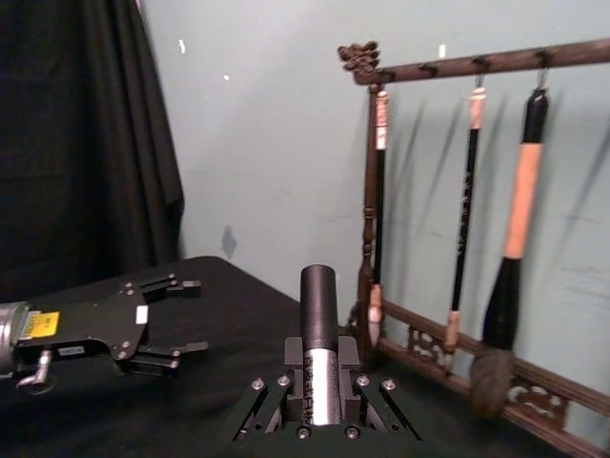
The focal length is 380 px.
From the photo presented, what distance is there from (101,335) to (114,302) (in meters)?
0.034

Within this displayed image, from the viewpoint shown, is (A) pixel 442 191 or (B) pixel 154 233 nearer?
(A) pixel 442 191

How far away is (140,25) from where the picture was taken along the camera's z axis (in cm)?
86.4

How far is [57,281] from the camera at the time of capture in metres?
0.856

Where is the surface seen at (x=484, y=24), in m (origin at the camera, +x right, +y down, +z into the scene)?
(0.158, -0.178, 0.323)

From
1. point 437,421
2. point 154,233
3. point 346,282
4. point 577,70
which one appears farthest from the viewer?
point 154,233

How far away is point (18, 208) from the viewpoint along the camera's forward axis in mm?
781

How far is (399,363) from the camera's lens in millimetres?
466

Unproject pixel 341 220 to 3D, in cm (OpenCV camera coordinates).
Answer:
(5.4, -1.1, 52.0)

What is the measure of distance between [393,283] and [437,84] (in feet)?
0.765

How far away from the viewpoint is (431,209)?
40.2 centimetres

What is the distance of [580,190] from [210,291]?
1.857ft

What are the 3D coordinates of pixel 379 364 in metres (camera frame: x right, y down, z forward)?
(0.095, 0.166, 0.462)

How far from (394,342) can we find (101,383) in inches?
13.74

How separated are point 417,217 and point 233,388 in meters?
0.289

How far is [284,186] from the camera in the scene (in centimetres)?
60.7

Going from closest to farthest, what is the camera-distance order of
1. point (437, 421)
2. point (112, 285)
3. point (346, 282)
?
point (437, 421)
point (346, 282)
point (112, 285)

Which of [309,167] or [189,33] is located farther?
[189,33]

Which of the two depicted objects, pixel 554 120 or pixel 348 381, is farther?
pixel 554 120

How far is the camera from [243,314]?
59.5 centimetres

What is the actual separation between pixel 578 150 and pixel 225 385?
419 millimetres

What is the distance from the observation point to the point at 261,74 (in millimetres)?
591

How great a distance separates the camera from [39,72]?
765 mm
